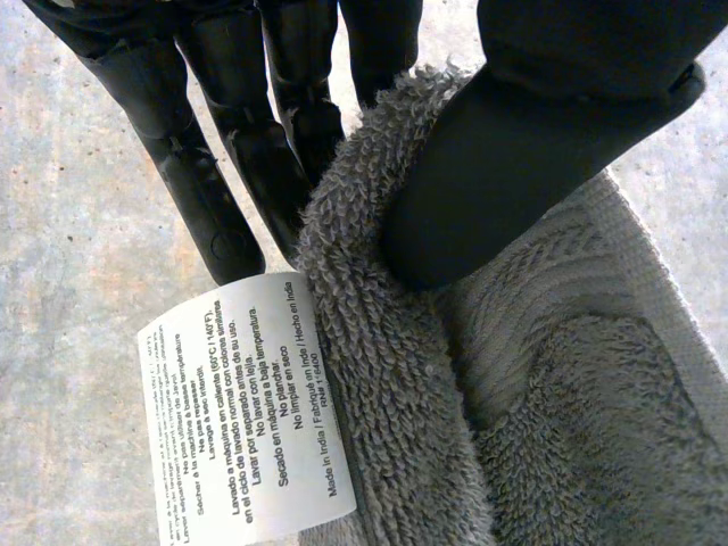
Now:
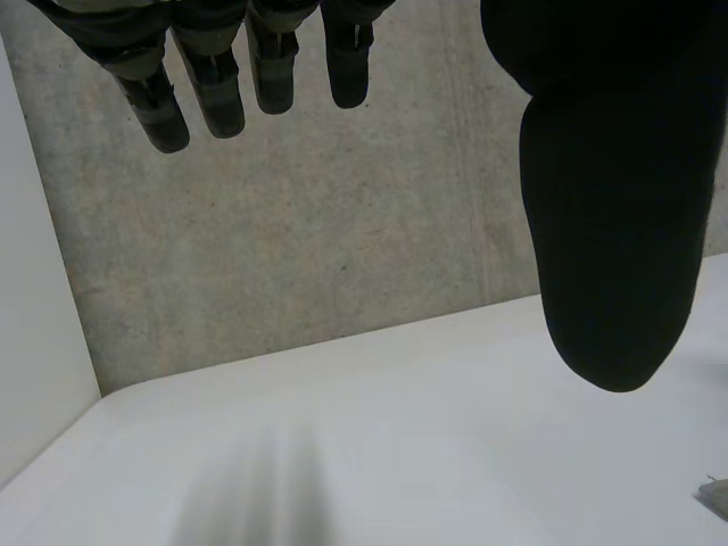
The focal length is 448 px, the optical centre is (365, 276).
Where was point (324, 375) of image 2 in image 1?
out of view
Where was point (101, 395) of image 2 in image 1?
out of view
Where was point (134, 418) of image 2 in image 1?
out of view
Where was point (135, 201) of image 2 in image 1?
[47, 420]
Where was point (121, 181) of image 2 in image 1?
[37, 397]
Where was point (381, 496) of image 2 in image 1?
out of view
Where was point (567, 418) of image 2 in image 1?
out of view
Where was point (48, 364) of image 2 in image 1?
out of view
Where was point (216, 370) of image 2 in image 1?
out of view
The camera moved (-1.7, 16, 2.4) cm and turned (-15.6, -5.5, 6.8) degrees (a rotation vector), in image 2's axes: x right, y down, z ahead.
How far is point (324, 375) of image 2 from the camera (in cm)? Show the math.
Same point in image 1: out of view, so can't triangulate
Depth by eye ≈ 52.0 cm
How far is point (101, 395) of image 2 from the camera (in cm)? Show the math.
Same point in image 1: out of view, so can't triangulate
Depth by eye ≈ 60.3 cm
